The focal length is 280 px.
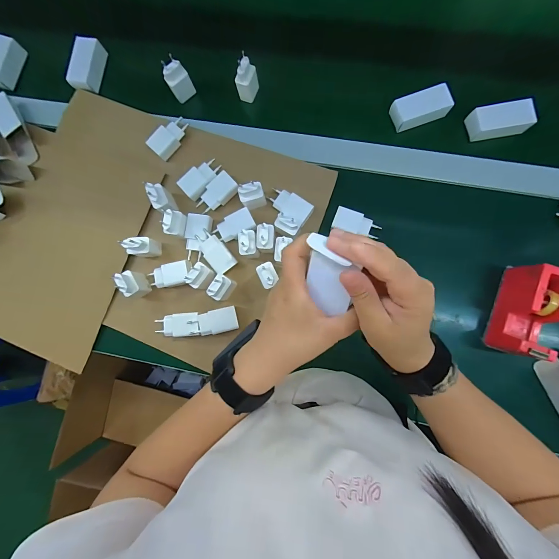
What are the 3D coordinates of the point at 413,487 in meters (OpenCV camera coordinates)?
(0.083, 0.129, 0.176)

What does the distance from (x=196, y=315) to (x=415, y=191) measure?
604mm

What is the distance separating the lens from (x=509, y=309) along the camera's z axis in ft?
1.410

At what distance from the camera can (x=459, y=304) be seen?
0.694 metres

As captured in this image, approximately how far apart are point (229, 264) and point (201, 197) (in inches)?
5.16

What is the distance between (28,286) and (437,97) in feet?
2.924

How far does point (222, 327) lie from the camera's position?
45.7 cm

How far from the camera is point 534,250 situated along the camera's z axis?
0.546 metres

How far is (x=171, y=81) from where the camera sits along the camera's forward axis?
509mm

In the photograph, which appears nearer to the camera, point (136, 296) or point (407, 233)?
point (136, 296)

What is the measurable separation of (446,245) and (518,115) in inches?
11.60

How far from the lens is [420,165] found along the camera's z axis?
661 millimetres

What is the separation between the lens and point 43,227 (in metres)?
0.600

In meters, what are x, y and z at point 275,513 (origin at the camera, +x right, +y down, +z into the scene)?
(-0.002, 0.134, 0.162)

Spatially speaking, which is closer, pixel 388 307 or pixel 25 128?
pixel 388 307

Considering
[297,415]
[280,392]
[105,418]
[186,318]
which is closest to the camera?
[297,415]

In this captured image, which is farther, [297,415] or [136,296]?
[136,296]

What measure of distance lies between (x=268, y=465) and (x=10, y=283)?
0.692 meters

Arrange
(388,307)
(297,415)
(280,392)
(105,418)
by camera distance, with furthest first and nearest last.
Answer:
(105,418) → (280,392) → (297,415) → (388,307)

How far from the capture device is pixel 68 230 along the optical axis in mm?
641

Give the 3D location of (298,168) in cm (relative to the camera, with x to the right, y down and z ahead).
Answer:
(4.0, -23.5, 59.8)

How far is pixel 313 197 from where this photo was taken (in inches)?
24.07

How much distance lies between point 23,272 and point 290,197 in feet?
1.947
